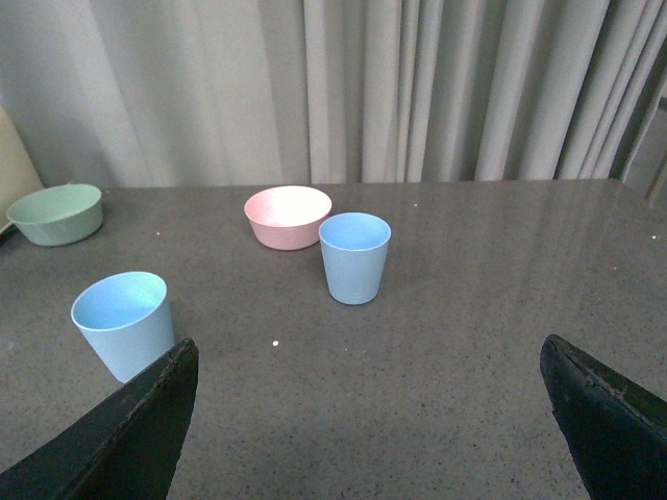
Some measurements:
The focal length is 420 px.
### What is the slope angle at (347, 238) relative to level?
~68°

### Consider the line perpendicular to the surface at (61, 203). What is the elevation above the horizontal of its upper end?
~55°

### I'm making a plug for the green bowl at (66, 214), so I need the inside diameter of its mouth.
~117 millimeters

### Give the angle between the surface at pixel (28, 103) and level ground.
~86°

